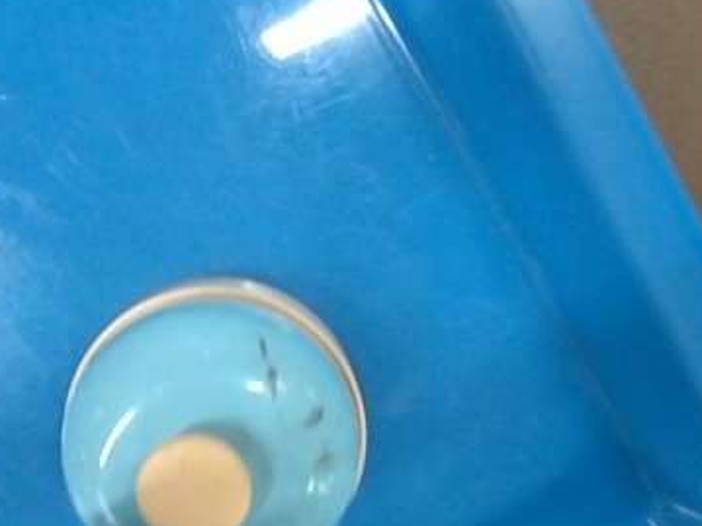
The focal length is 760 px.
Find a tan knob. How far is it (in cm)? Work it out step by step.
Location: (214, 464)
Edge pixels: (144, 517), (245, 466)
Size in the image = sqrt((245 - 144)^2 + (517 - 466)^2) = 113 px
True size ≈ 2.1 cm
Depth = focal length * true size / size in the image = 760 * 2.1 / 113 = 14.1 cm
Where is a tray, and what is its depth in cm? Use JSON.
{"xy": [570, 239], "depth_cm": 14.6}
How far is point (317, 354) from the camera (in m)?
0.146
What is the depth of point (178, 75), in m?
0.160
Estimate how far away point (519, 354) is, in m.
0.168
